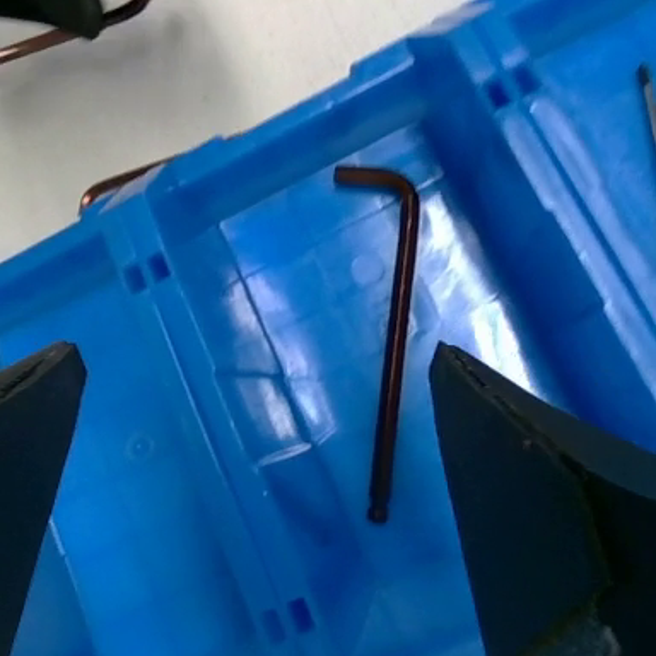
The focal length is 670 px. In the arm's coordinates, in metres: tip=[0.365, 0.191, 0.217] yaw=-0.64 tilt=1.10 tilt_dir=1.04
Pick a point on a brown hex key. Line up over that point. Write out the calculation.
Brown hex key: pixel (349, 175)
Spot straight below the gripper: (353, 395)
Offset right in the picture ≈ 0.001 m
Offset up in the picture ≈ 0.113 m
Picture right, in the arm's axes = (cos(yaw), sin(yaw)) = (cos(-0.64), sin(-0.64)) = (0.802, -0.597)
Picture up, in the arm's axes = (-sin(yaw), cos(yaw)) = (0.597, 0.802)
Move = offset right × picture right + offset up × picture up = 0.001 × (0.802, -0.597) + 0.113 × (0.597, 0.802) = (0.068, 0.090) m
Goal = tip + move = (0.365, 0.191) + (0.068, 0.090) = (0.433, 0.281) m
Distance to move = √(0.068² + 0.090²) = 0.113 m
Lined up before the move (within 0.02 m)? 0.113 ≥ 0.02, so no
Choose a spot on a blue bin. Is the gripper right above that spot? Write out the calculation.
Blue bin: pixel (144, 602)
Spot straight below the gripper: (353, 395)
Offset right in the picture ≈ -0.111 m
Offset up in the picture ≈ -0.107 m
Picture right, in the arm's axes = (cos(yaw), sin(yaw)) = (cos(-0.64), sin(-0.64)) = (0.802, -0.597)
Picture up, in the arm's axes = (-sin(yaw), cos(yaw)) = (0.597, 0.802)
Move = offset right × picture right + offset up × picture up = -0.111 × (0.802, -0.597) + (-0.107) × (0.597, 0.802) = (-0.153, -0.020) m
Goal = tip + move = (0.365, 0.191) + (-0.153, -0.020) = (0.212, 0.171) m
Distance to move = √((-0.153)² + (-0.020)²) = 0.154 m
Lined up (within 0.02 m)? 0.154 ≥ 0.02, so no
